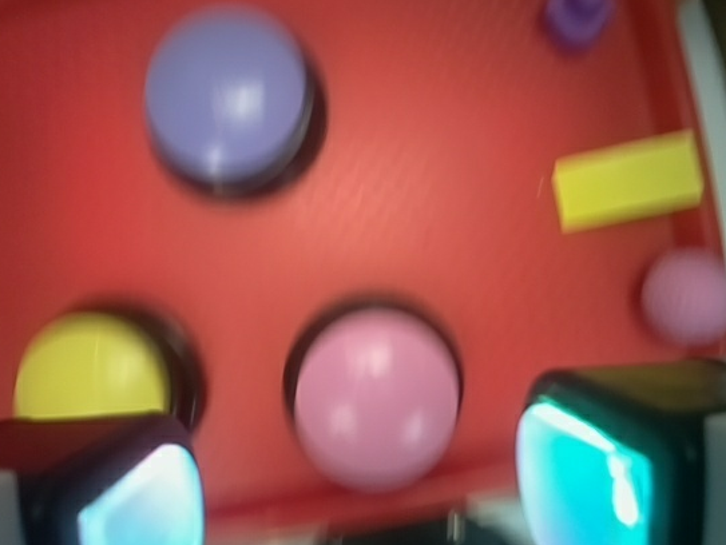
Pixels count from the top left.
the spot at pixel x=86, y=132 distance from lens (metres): 0.23
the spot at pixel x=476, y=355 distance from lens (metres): 0.23
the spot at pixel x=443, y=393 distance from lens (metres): 0.20
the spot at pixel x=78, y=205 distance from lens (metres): 0.22
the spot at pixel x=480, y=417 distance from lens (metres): 0.23
